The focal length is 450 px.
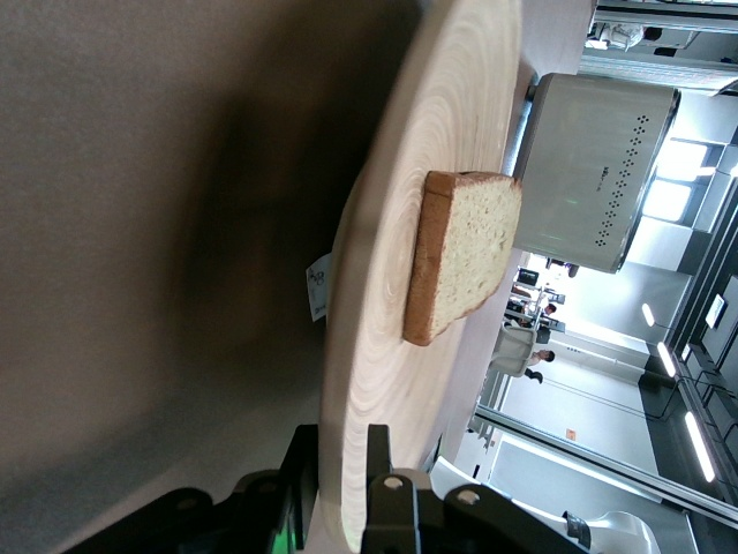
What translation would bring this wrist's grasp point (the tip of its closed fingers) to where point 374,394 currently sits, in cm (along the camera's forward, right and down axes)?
(3.5, 1.1, -1.2)

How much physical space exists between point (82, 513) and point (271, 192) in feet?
0.373

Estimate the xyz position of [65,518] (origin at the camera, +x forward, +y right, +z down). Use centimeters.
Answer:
(12.1, -8.4, 6.4)

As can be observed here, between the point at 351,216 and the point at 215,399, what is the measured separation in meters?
0.089

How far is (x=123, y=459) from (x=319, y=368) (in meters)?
0.121

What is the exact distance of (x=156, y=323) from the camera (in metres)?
0.130

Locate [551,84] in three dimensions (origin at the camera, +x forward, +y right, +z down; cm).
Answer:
(56.2, 22.7, -25.0)

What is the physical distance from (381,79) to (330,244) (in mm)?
82

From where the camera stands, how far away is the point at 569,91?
0.560 meters

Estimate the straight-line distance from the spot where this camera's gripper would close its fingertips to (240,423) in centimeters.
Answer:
5.1

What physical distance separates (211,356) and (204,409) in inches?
0.85

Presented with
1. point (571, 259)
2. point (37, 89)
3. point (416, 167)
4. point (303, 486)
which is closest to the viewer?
point (37, 89)

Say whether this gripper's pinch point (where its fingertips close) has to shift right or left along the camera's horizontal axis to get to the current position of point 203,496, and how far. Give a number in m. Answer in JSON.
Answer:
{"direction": "left", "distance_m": 0.033}

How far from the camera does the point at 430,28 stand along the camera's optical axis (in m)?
0.131

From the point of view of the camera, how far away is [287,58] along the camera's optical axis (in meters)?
0.148

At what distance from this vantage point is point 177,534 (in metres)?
0.101

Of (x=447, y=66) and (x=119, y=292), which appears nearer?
(x=119, y=292)

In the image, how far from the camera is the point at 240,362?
175mm

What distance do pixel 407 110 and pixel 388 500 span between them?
10.5 cm

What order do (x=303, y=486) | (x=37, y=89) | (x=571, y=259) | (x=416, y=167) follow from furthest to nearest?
1. (x=571, y=259)
2. (x=416, y=167)
3. (x=303, y=486)
4. (x=37, y=89)

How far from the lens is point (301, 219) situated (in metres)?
0.184

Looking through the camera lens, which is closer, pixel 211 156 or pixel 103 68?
pixel 103 68

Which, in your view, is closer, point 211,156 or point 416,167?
point 211,156

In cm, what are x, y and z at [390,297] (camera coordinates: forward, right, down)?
(19.2, 0.8, 0.6)

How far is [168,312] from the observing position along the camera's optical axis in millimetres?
133

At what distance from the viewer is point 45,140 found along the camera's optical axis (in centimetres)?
8.9

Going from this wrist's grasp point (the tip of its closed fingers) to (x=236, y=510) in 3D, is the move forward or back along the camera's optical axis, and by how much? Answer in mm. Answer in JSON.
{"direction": "back", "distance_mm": 54}
